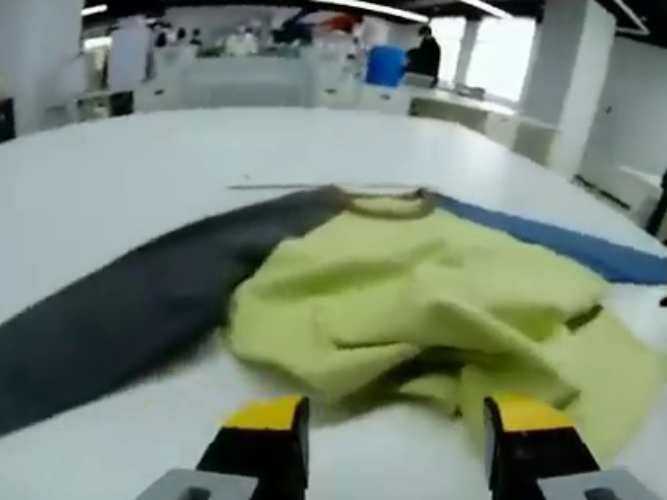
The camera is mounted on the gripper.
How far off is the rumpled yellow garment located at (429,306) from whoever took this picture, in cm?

around 15.8 centimeters

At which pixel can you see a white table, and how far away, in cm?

(113,171), 42.6 centimeters

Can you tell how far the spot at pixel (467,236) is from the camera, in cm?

around 32.0 centimeters

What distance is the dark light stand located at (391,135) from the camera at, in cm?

I'd need a view that shows the dark light stand, and this one doesn't.

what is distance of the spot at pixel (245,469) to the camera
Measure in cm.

around 6.6 centimeters

